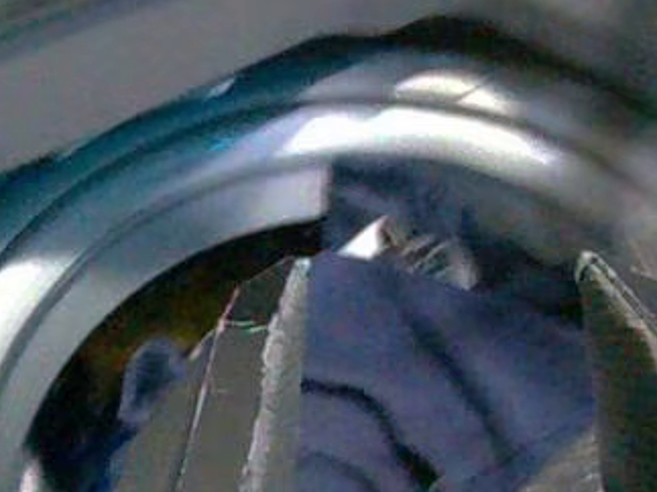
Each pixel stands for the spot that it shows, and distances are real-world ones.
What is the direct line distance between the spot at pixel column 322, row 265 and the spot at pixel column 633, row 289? 397 mm
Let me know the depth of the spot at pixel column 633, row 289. 93 mm
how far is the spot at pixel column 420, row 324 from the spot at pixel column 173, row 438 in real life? 361 mm
